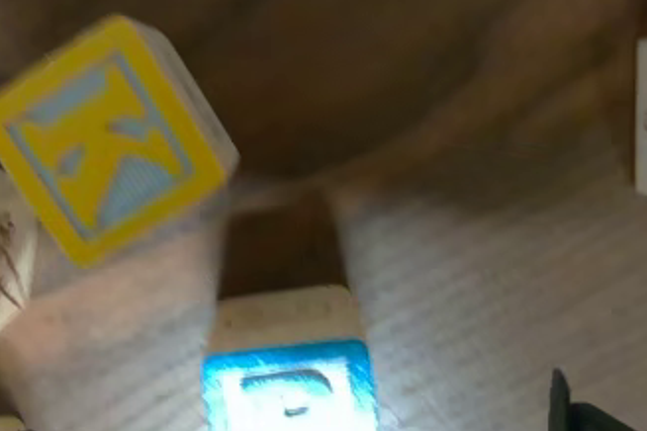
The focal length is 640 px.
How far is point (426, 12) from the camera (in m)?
0.127
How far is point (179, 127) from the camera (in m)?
0.101
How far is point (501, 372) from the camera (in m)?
0.145
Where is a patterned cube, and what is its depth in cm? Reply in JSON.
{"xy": [287, 376], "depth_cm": 11.1}
